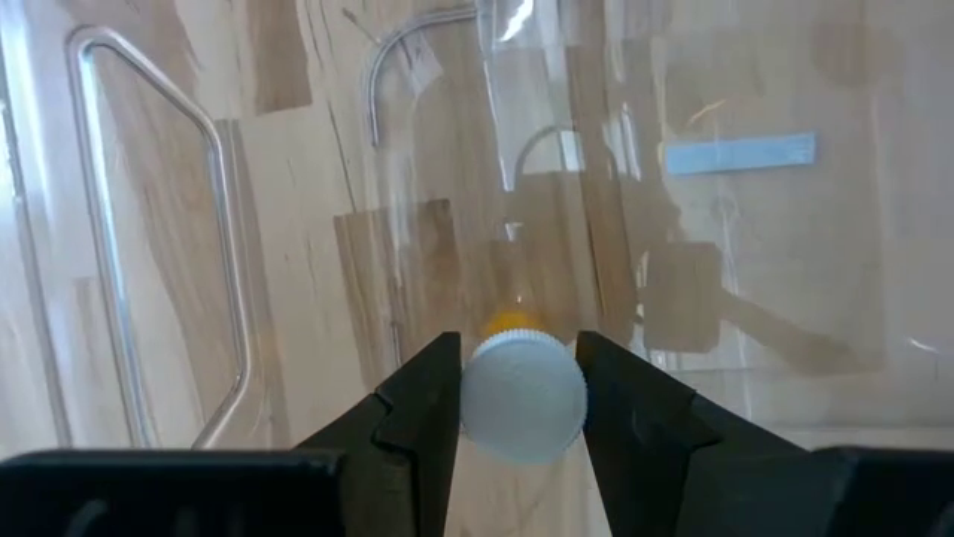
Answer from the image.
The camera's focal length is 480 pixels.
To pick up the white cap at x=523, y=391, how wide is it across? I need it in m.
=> Approximately 0.024 metres.
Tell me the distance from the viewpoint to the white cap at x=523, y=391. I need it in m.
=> Approximately 0.090 metres.
